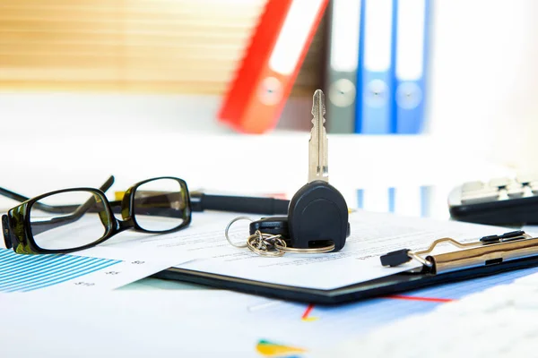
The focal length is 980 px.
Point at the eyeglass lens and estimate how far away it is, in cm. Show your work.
Position in the image: (70, 222)
Edge pixels: (31, 231), (107, 210)
Size in pixels = √((107 − 31)² + (231 − 210)²) = 79 px
True size ≈ 4.5 cm
Distance = focal length × true size ÷ size in pixels = 980 × 4.5 ÷ 79 = 55.8 cm
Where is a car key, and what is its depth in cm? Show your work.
Position in the image: (318, 195)
Edge pixels: (316, 245), (318, 89)
Size in pixels = √((318 − 316)² + (245 − 89)²) = 156 px
True size ≈ 7.7 cm
Distance = focal length × true size ÷ size in pixels = 980 × 7.7 ÷ 156 = 48.4 cm
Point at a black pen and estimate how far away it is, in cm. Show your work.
Position in the image: (238, 204)
Edge pixels: (191, 200), (287, 207)
Size in pixels = √((287 − 191)² + (207 − 200)²) = 96 px
True size ≈ 6.4 cm
Distance = focal length × true size ÷ size in pixels = 980 × 6.4 ÷ 96 = 65.3 cm
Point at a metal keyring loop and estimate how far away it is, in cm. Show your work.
Position in the image: (305, 250)
Edge pixels: (274, 246), (334, 249)
Size in pixels = √((334 − 274)² + (249 − 246)²) = 60 px
True size ≈ 2.9 cm
Distance = focal length × true size ÷ size in pixels = 980 × 2.9 ÷ 60 = 47.4 cm
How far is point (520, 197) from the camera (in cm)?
60.0
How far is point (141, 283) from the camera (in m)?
0.46
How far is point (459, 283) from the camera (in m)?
0.45
